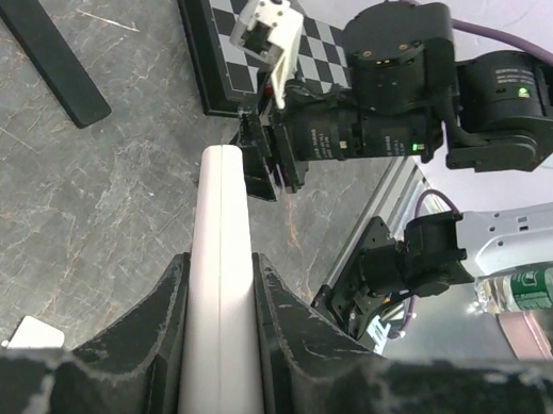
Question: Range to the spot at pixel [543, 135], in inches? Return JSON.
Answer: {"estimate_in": 13.4}

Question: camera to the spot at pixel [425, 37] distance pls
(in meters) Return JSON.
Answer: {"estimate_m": 0.296}

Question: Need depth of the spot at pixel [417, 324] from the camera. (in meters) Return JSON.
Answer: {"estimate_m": 0.718}

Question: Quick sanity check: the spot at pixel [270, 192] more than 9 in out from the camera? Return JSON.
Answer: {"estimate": true}

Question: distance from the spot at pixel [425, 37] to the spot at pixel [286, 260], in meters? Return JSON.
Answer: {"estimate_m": 0.316}

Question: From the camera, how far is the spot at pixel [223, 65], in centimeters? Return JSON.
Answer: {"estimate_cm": 51.3}

